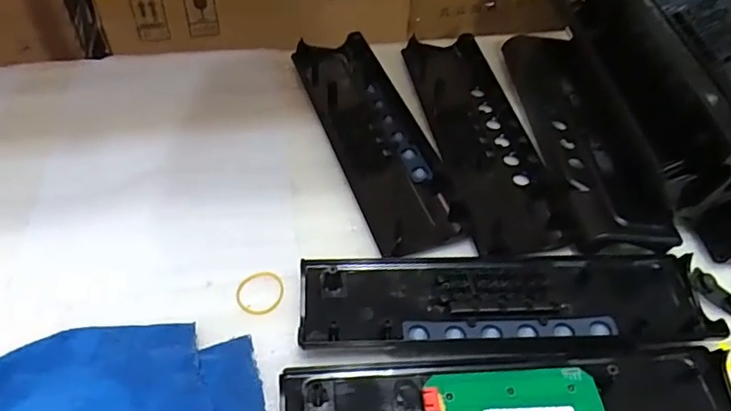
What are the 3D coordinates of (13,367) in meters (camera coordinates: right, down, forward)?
(-0.185, 0.085, 0.300)

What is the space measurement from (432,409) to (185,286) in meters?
0.17

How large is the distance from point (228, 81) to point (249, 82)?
0.72 inches

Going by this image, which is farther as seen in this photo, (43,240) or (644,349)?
(43,240)

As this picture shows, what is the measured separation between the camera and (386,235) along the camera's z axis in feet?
1.27

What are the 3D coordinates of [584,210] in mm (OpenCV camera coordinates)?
(149, 3, 389)

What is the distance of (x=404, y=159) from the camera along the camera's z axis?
43.7cm

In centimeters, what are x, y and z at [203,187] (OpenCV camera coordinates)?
(-11.8, -1.3, 41.4)

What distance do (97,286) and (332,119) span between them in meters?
0.22

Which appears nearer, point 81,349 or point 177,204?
point 81,349

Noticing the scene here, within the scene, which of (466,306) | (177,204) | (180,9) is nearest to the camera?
(466,306)

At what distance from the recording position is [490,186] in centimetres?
42.3

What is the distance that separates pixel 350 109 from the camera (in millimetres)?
479

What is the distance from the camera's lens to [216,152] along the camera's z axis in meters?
0.44

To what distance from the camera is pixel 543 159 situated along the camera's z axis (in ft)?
1.39

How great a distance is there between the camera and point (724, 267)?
1.260 feet

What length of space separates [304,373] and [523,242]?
0.17 m

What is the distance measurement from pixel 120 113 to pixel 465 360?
0.33m

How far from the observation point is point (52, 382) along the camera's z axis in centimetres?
30.5

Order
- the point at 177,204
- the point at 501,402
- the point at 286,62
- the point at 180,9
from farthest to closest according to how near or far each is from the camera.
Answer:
the point at 180,9, the point at 286,62, the point at 177,204, the point at 501,402

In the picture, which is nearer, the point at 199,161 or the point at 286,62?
the point at 199,161

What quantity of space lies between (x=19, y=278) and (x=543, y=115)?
39.6 cm

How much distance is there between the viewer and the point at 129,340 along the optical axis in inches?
12.52
